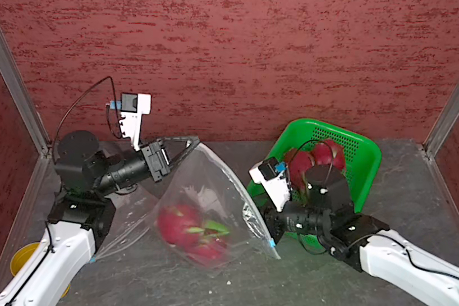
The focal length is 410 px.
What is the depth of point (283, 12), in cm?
93.8
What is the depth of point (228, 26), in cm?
96.0
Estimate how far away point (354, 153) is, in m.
1.15
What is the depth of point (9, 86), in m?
1.08
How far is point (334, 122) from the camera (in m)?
1.19
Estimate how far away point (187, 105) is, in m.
1.15
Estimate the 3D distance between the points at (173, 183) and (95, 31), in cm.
47.2
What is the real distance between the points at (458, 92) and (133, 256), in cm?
95.6
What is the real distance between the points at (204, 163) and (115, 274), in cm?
41.4
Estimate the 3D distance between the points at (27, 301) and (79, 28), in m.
0.72
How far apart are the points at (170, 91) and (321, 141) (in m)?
0.45
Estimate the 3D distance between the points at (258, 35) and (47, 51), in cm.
53.1
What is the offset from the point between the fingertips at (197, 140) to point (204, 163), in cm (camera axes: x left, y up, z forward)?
-1.2, -3.8, 2.3
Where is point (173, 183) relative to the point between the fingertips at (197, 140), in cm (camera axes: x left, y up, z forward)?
4.9, -7.4, 7.3
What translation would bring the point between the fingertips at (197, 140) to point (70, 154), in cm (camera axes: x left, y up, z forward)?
17.0, -3.3, -12.7
